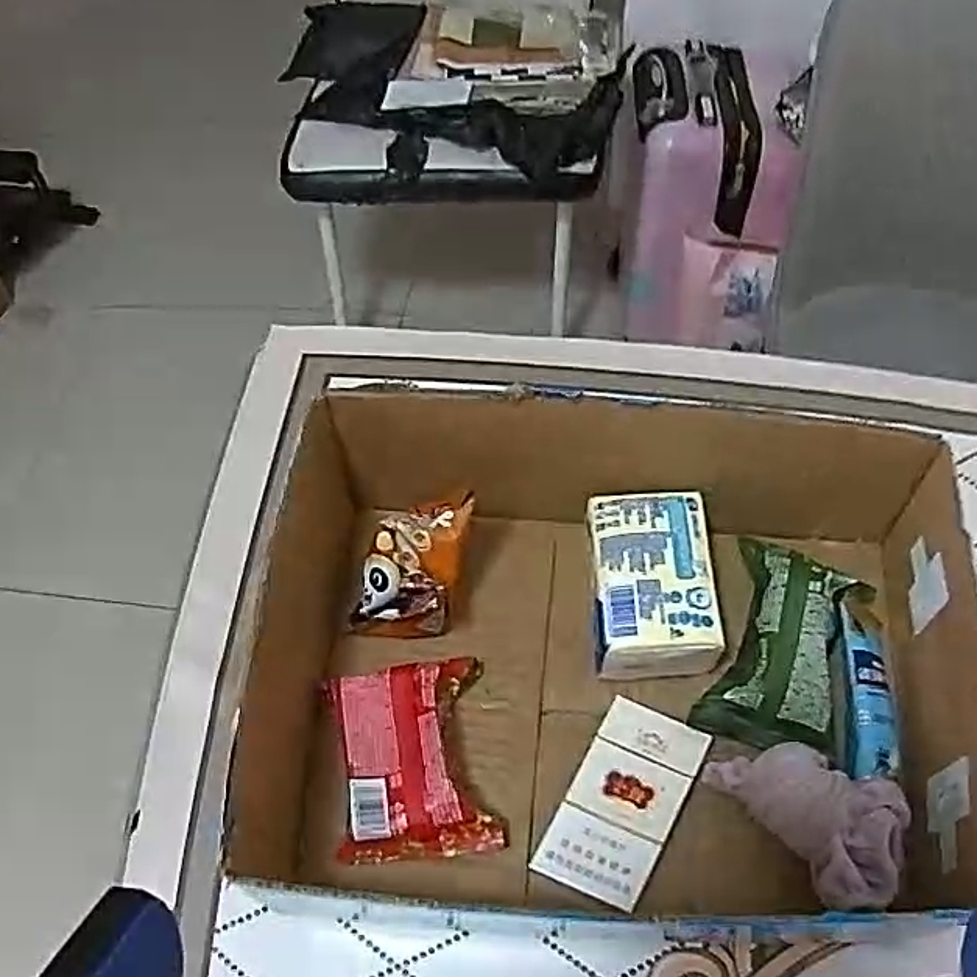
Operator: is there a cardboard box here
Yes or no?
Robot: Yes
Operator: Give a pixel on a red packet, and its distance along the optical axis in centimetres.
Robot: (x=399, y=762), 46.7 cm
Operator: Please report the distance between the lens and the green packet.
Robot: 48.6 cm
